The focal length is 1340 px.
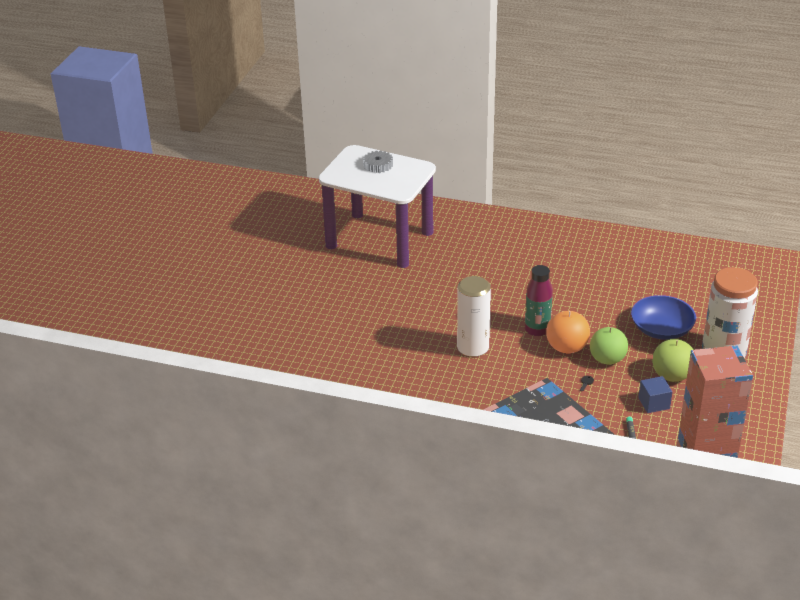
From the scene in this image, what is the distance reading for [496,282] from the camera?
7.817 ft

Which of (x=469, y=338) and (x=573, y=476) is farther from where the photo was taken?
(x=469, y=338)

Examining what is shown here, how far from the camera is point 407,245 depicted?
2397 millimetres

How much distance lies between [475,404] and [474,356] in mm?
112

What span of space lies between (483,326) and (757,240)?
68.22 inches

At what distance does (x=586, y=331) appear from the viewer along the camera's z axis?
2195mm

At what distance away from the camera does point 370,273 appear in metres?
2.411

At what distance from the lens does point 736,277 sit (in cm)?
213.1

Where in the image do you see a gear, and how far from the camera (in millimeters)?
(378, 161), 2402 millimeters

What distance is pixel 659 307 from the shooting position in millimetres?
2299

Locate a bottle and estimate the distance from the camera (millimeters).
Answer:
(538, 301), 2217 millimeters

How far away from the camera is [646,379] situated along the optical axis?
2.115m

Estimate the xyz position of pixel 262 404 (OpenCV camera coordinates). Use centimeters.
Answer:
(-14.4, 11.0, 140.8)

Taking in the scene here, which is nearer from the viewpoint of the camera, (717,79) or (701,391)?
(701,391)

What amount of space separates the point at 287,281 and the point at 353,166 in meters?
0.239

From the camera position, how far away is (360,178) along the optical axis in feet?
7.832

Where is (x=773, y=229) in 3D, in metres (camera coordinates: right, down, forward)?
(1.036, -0.196, 3.723)

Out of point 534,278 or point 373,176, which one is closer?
point 534,278

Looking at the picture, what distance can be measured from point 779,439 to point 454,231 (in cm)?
74.2
